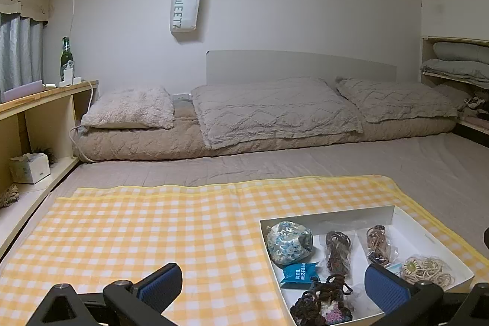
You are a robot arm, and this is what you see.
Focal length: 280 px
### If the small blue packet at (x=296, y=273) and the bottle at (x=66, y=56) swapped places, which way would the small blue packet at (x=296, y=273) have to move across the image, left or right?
Left.

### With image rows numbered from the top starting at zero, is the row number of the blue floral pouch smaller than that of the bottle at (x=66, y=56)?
No.

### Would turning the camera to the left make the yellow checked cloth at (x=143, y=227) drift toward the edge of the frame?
No.

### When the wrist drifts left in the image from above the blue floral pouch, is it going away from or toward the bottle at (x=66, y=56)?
Toward.

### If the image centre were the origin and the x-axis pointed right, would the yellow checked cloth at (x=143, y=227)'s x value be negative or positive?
Negative.

